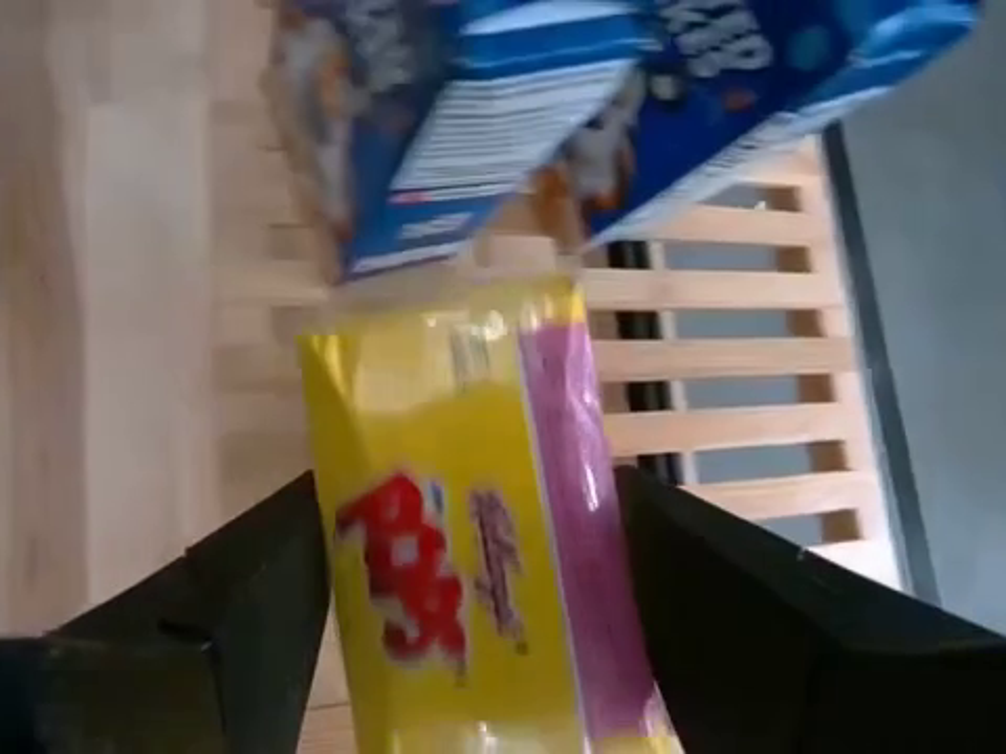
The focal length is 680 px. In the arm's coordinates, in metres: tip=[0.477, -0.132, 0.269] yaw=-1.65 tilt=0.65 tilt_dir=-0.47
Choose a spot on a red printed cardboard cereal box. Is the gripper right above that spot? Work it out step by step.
Red printed cardboard cereal box: at (493, 648)
Where the gripper would land: (485, 491)
Gap right in the image: about -0.005 m
Gap up in the image: about -0.021 m
Image right, in the arm's axes = (cos(yaw), sin(yaw)) = (cos(-1.65), sin(-1.65)) = (-0.079, -0.997)
Image up, in the arm's axes = (-sin(yaw), cos(yaw)) = (0.997, -0.079)
Move = gap right * image right + gap up * image up = -0.005 * (-0.079, -0.997) + (-0.021) * (0.997, -0.079) = (-0.021, 0.007) m
Target = tip + move = (0.477, -0.132) + (-0.021, 0.007) = (0.456, -0.125) m
Distance to move = sqrt((-0.021)^2 + 0.007^2) = 0.022 m
Lined up (within 0.02 m)? 0.022 >= 0.02, so no
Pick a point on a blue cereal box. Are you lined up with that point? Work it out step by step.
Blue cereal box: at (432, 93)
Where the gripper would land: (485, 491)
Gap right in the image: about -0.009 m
Gap up in the image: about 0.072 m
Image right, in the arm's axes = (cos(yaw), sin(yaw)) = (cos(-1.65), sin(-1.65)) = (-0.079, -0.997)
Image up, in the arm's axes = (-sin(yaw), cos(yaw)) = (0.997, -0.079)
Move = gap right * image right + gap up * image up = -0.009 * (-0.079, -0.997) + 0.072 * (0.997, -0.079) = (0.072, 0.003) m
Target = tip + move = (0.477, -0.132) + (0.072, 0.003) = (0.549, -0.129) m
Distance to move = sqrt(0.072^2 + 0.003^2) = 0.072 m
Lined up (within 0.02 m)? 0.072 >= 0.02, so no
